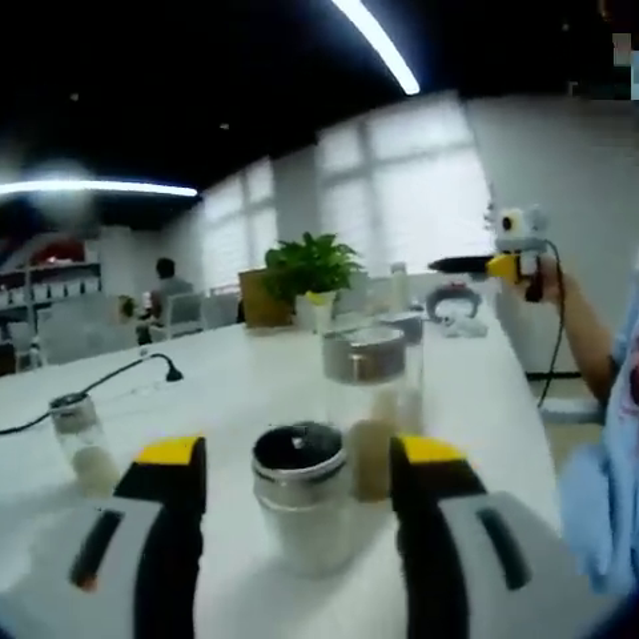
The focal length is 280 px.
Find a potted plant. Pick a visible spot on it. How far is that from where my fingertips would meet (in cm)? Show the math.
Where the fingertips would meet: pixel (295, 423), depth ≈ 12.4 cm
Potted plant: pixel (309, 269), depth ≈ 102.0 cm
Forward = object depth − fingertip depth = 102.0 − 12.4 = 89.6 cm
Right of the fingertips ≈ 3.6 cm
Down from the fingertips ≈ -22.2 cm
Distance = √(forward² + right² + down²) = √(89.6² + 3.6² + (-22.2)²) = 92.4 cm
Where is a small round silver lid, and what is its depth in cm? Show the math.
Position in the image: (360, 356)
Edges: (322, 359), (403, 351)
Apparent size = √((403 − 322)² + (359 − 351)²) = 81 px
True size ≈ 5.2 cm
Depth = focal length × true size / apparent size = 280 × 5.2 / 81 = 18.0 cm
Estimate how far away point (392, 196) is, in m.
2.37
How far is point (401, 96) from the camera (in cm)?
205.1
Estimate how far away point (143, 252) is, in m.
4.67
